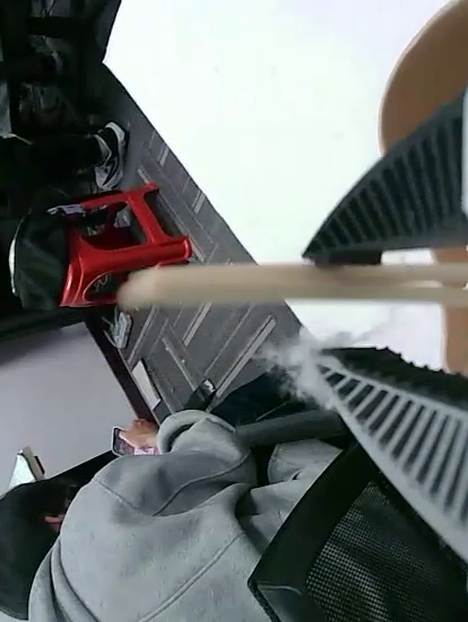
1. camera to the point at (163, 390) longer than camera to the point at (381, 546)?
Yes.
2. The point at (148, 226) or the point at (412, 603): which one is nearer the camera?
The point at (412, 603).
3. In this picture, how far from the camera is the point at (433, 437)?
About 0.088 m.
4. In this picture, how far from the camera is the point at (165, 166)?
About 1.772 m.
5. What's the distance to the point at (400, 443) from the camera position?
About 0.095 m.
